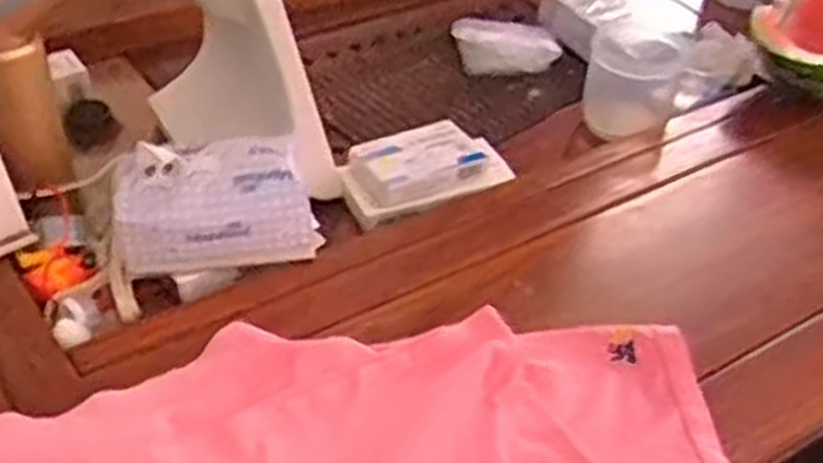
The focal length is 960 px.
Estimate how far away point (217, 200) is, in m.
0.677
